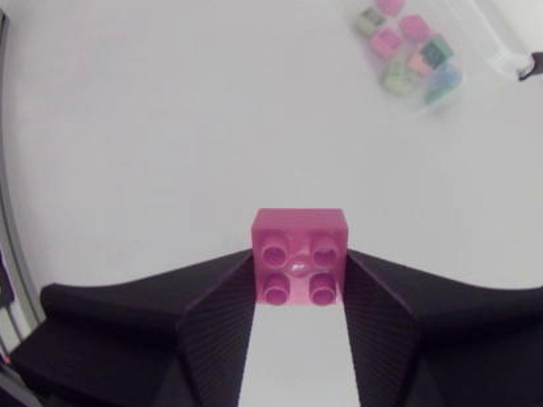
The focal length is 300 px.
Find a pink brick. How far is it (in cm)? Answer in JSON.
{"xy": [298, 236], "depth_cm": 9.5}
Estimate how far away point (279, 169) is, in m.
0.29
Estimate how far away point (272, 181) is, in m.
0.28
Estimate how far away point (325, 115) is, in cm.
31.0
